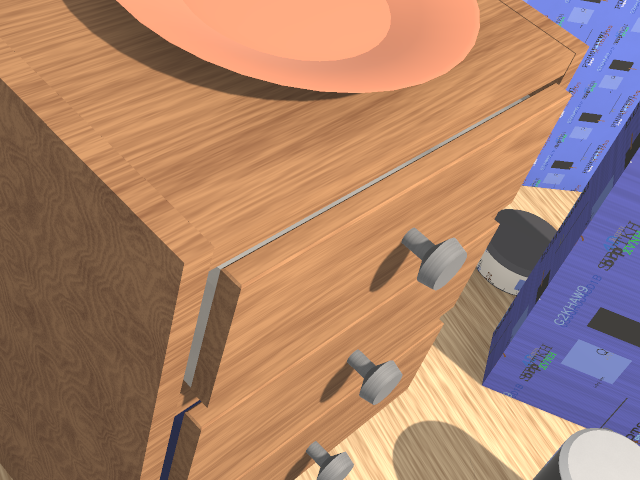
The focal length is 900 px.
How far away from the viewer does the surface at (586, 369) sit? [cm] Format: JSON
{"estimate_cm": 68.7}
Tell me if the surface at (566, 336) is beyond 100 centimetres from the camera. Format: JSON
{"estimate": false}
Estimate how far from the lens the surface at (24, 479) is. [cm] Format: JSON
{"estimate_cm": 56.9}
Need depth of the surface at (396, 59) from the camera. [cm] Format: JSON
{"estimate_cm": 42.0}
Estimate the real-world distance between the surface at (436, 371) and the surface at (419, 45). [cm] Format: JSON
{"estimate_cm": 36.6}
